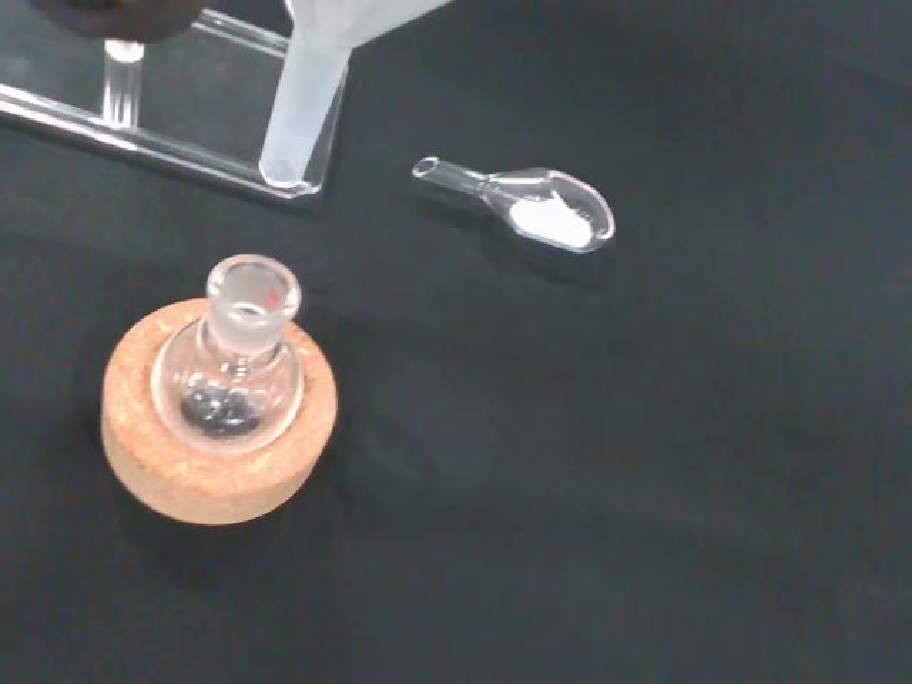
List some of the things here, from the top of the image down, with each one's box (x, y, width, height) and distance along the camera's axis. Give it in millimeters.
clear acrylic rack: [0, 0, 345, 201], 408 mm
glass weighing funnel: [412, 157, 204, 97], 442 mm
glass round-bottom flask: [151, 255, 153, 201], 287 mm
cork ring stand: [101, 299, 237, 227], 283 mm

